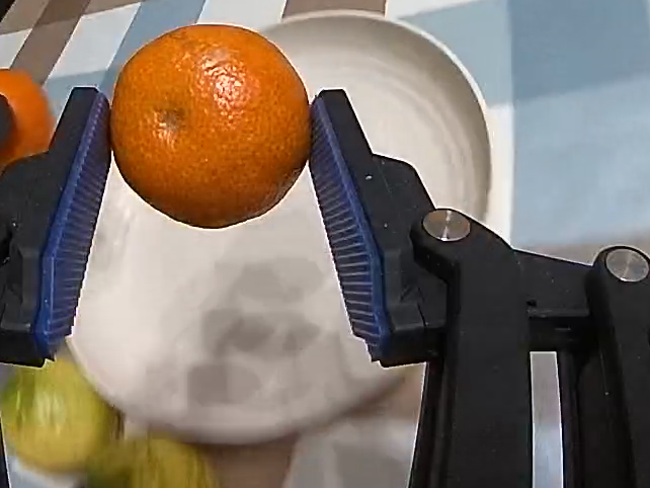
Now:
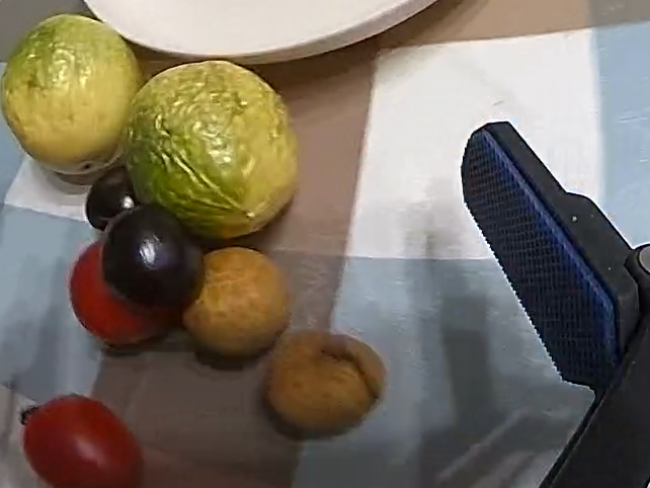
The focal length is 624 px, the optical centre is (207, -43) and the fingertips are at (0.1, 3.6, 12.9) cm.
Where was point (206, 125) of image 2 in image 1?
out of view
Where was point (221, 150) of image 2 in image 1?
out of view
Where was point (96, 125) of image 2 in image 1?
[70, 452]
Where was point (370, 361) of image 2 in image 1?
out of view
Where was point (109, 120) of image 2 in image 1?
[79, 452]
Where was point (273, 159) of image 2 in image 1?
out of view
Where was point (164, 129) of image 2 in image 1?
out of view
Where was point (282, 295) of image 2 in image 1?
out of view
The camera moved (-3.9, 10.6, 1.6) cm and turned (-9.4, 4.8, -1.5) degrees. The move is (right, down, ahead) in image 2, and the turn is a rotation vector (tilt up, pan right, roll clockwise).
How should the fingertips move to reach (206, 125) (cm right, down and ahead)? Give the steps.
In image 1: out of view, so can't triangulate
Estimated depth: about 14.6 cm
Right of the camera: about 0.0 cm
Down from the camera: about 4.1 cm
From the fingertips = (right, down, depth) - fingertips = (0.0, 4.1, 14.6) - (0.1, 3.6, 12.9) = (-0.1, 0.5, 1.7) cm
Is that point where the fingertips would close? no
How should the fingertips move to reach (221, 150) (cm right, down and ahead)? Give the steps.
In image 1: out of view, so can't triangulate
Estimated depth: about 14.4 cm
Right of the camera = (x - centre x) * depth / focal length = (221 - 207) * 14.4 / 624 = 0.3 cm
Down from the camera = (y - centre y) * depth / focal length = (150 - (-43)) * 14.4 / 624 = 4.5 cm
From the fingertips = (right, down, depth) - fingertips = (0.3, 4.5, 14.4) - (0.1, 3.6, 12.9) = (0.2, 0.9, 1.5) cm
Is that point where the fingertips would close? maybe
